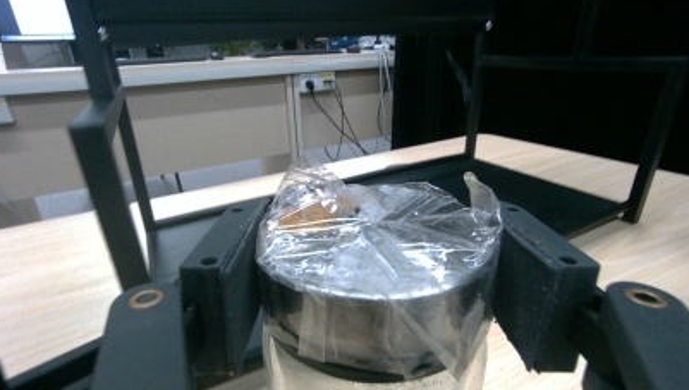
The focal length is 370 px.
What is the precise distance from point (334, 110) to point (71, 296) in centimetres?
158.9

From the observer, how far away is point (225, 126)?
157.2 cm

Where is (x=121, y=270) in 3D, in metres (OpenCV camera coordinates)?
(-0.083, 0.028, 0.136)

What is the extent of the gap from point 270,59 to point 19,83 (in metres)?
0.900

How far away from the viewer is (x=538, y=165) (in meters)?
0.499

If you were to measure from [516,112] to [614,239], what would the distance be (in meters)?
0.973

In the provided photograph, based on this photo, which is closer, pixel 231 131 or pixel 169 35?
pixel 169 35

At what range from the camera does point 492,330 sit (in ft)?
0.715

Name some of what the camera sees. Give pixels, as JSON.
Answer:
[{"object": "film-wrapped steel-lidded jar", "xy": [377, 267]}]

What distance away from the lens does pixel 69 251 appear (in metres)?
0.320

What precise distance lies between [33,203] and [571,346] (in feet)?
6.667

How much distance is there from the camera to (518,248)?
75mm

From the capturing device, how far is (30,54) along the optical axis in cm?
328.6

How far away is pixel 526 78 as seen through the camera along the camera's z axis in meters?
1.116

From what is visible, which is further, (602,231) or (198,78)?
(198,78)

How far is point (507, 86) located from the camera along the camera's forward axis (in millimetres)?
1201

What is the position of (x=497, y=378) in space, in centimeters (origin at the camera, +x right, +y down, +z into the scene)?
(7.7, 9.3, 18.7)

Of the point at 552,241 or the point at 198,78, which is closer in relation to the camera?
the point at 552,241
